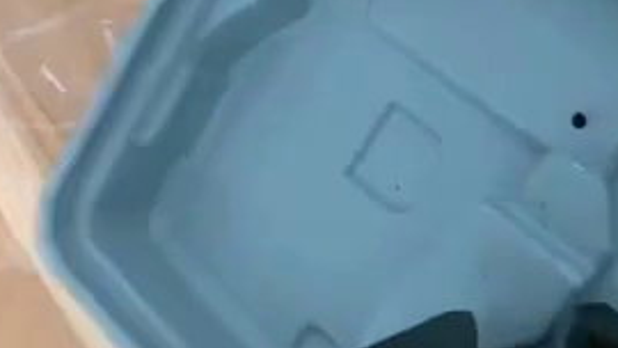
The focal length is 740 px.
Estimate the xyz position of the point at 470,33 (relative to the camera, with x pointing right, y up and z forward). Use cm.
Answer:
(2.8, 2.4, 12.7)

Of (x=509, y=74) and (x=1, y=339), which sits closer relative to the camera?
(x=509, y=74)

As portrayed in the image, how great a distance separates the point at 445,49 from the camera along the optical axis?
130mm

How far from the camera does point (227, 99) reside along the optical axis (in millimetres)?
155

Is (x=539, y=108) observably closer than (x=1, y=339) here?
Yes

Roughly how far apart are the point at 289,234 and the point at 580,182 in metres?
0.058

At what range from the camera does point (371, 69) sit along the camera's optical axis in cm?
13.8

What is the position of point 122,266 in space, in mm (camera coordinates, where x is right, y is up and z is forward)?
(-36, -19, 157)

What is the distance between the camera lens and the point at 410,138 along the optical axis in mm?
133

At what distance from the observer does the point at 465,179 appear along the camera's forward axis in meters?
0.126

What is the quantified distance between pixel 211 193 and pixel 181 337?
2.9 cm

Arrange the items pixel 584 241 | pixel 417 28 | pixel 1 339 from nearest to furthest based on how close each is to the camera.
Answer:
1. pixel 584 241
2. pixel 417 28
3. pixel 1 339

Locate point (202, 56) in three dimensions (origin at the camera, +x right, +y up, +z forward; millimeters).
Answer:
(-20, 22, 150)

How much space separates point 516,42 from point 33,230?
128 mm

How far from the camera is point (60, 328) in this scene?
185 millimetres

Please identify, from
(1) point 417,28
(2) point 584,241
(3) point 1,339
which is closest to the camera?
(2) point 584,241

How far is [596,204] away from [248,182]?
69mm

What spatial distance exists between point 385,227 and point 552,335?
0.038m

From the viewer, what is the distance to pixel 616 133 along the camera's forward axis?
4.39 inches

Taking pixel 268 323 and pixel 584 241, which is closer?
pixel 584 241

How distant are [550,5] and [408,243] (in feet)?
0.156

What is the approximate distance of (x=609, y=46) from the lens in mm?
113

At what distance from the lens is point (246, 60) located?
6.01 inches
